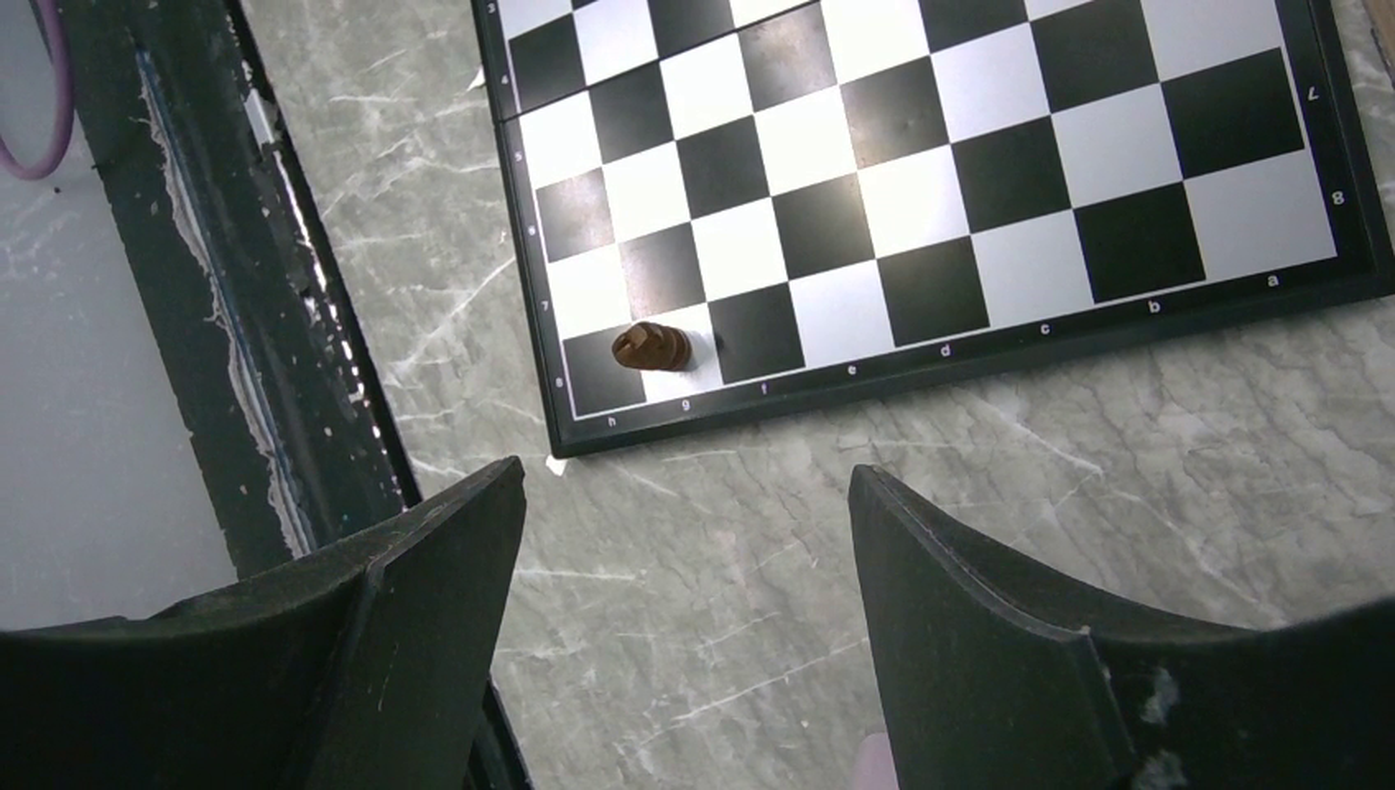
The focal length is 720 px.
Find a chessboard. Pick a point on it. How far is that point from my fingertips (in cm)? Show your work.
Where the fingertips would meet: at (682, 481), depth: about 14.9 cm
Chessboard: at (917, 193), depth: about 24.2 cm
Forward = object depth - fingertip depth = 24.2 - 14.9 = 9.3 cm
Right of the fingertips: about 7.6 cm
Down from the fingertips: about -8.6 cm
Distance = sqrt(forward^2 + right^2 + down^2) = sqrt(9.3^2 + 7.6^2 + (-8.6)^2) = 14.8 cm
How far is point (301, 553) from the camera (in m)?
0.35
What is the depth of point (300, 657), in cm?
7.0
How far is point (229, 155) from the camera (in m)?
0.37
